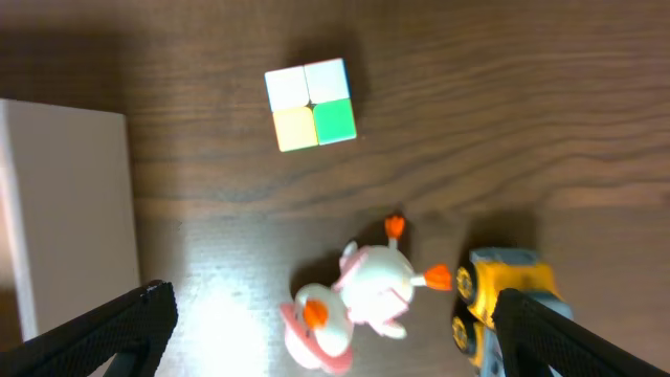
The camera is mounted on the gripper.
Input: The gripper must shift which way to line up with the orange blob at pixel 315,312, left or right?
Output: left
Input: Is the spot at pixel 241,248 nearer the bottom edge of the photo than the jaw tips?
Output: no
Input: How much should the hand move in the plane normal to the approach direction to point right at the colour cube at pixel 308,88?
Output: left: 1.6 centimetres; up: 3.9 centimetres
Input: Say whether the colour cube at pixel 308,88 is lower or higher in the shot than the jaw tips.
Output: higher
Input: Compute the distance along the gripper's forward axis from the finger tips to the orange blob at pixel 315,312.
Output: 10.4 centimetres
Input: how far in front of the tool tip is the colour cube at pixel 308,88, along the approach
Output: 14.6 centimetres
